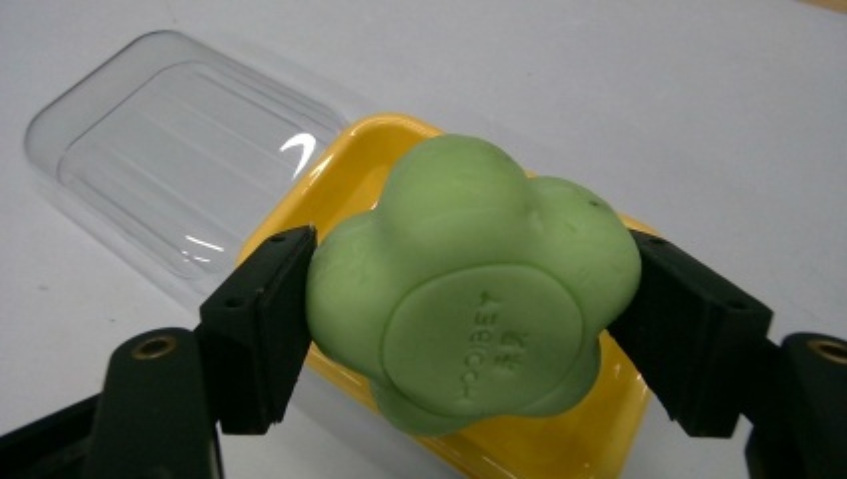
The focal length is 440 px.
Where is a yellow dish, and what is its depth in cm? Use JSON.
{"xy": [572, 444], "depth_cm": 12.9}
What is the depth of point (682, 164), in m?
0.19
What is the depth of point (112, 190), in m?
0.20
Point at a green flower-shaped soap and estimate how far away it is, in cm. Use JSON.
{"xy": [474, 280], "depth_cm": 6.8}
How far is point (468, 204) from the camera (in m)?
0.07
